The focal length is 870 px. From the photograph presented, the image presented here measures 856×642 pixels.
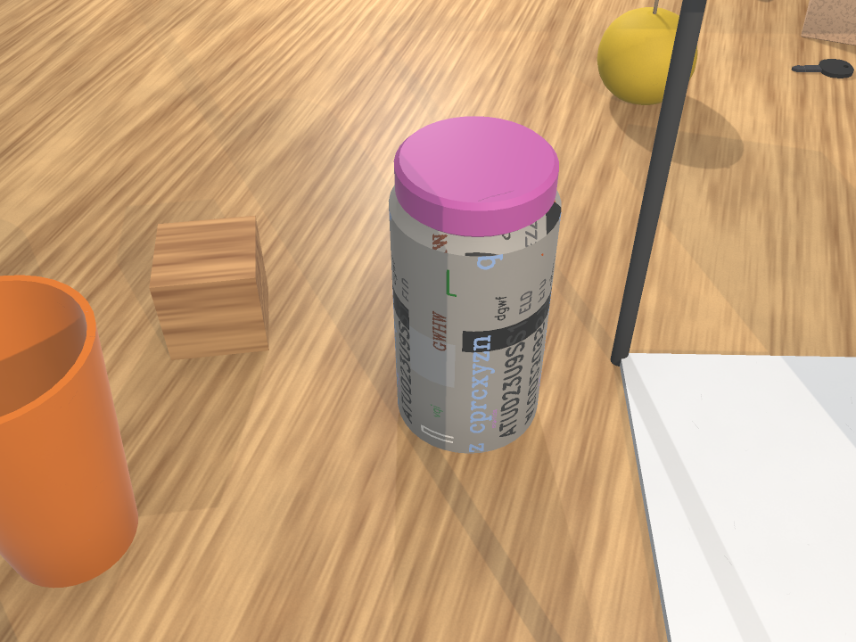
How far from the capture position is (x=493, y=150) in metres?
0.323

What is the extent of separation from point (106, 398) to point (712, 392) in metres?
0.270

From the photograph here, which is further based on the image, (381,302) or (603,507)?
(381,302)

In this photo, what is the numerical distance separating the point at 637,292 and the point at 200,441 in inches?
8.36

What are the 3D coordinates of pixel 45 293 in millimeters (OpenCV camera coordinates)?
(-139, -10, 318)

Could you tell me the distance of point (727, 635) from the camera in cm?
32.7

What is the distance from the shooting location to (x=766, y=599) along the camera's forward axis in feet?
1.108

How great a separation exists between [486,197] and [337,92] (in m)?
0.362

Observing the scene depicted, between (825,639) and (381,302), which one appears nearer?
(825,639)

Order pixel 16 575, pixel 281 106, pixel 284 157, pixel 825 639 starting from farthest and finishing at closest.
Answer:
pixel 281 106, pixel 284 157, pixel 16 575, pixel 825 639

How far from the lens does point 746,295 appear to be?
47.1 centimetres

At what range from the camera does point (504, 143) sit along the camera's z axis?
326 mm

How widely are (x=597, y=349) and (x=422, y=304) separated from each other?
0.462 feet

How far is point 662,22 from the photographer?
574 millimetres

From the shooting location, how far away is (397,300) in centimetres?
35.3

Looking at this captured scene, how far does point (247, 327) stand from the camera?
0.431m

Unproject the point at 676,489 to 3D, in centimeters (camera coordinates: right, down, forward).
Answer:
(10.6, 7.2, 37.4)

